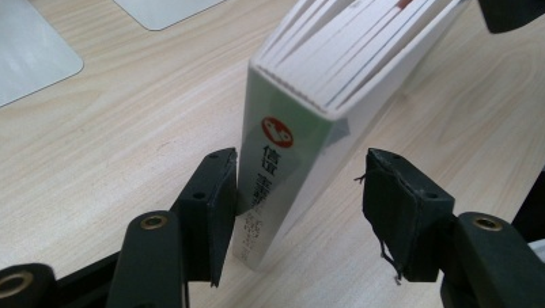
1. I'm wondering how far the spot at pixel <140, 22> is from the spot at pixel <186, 78>. (in cm)
6.6
2. More than 7 centimetres between the camera and the spot at pixel <407, 291>? (yes/no)
yes
3. Give me the depth of the spot at pixel <90, 262>. (in cm)
14.3
4. Find the real distance, not the image one, between the spot at pixel <407, 291> and the spot at pixel <90, 262>. (in cm)
16.3
5. Range to the spot at pixel <417, 292>? (in cm)
15.6
6. Can you tell if the spot at pixel <186, 78> is more than 10 centimetres away from the camera? (yes/no)
yes
7. i need the depth for the spot at pixel <12, 159>
(in cm)
16.3
8. Give me the depth of the spot at pixel <360, 181>. (in cm)
18.6
